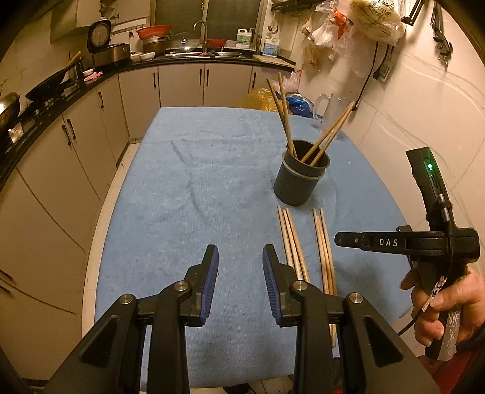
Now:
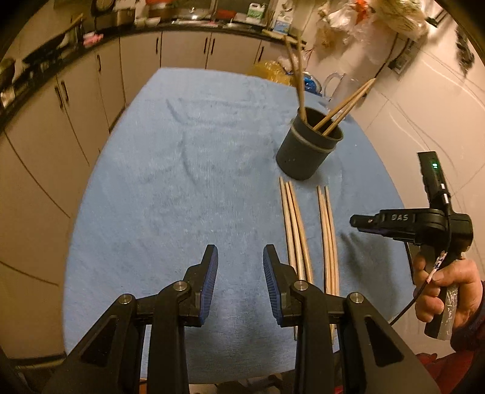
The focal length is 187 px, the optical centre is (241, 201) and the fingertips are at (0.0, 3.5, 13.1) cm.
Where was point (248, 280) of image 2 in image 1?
[255, 296]
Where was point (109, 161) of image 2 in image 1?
[127, 203]
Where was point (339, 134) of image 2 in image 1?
[326, 161]
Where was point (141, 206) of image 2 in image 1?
[160, 241]
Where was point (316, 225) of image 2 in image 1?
[313, 245]
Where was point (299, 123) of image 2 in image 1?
[289, 158]
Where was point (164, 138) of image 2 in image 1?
[174, 180]
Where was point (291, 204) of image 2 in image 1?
[289, 228]
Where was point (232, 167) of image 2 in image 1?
[235, 202]
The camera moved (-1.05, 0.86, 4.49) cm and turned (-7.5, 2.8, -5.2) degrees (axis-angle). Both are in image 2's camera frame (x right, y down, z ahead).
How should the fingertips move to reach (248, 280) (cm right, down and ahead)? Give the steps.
Match in image 1: (255, 296)
Lens distortion: too large to triangulate
Estimated depth ≈ 19.9 cm
Right of the camera ≈ 0.8 cm
Down from the camera ≈ 8.9 cm
From the fingertips = (right, down, depth) - fingertips = (0.8, 8.9, 19.9) - (0.0, 3.5, 13.1) = (0.8, 5.4, 6.8) cm
Between the fingers? no
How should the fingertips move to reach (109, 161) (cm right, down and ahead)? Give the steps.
Match in image 1: (127, 203)
Lens distortion: too large to triangulate
Estimated depth ≈ 23.2 cm
Right of the camera ≈ -20.5 cm
Down from the camera ≈ -6.3 cm
From the fingertips = (right, down, depth) - fingertips = (-20.5, -6.3, 23.2) - (0.0, 3.5, 13.1) = (-20.5, -9.8, 10.1) cm
Between the fingers? no
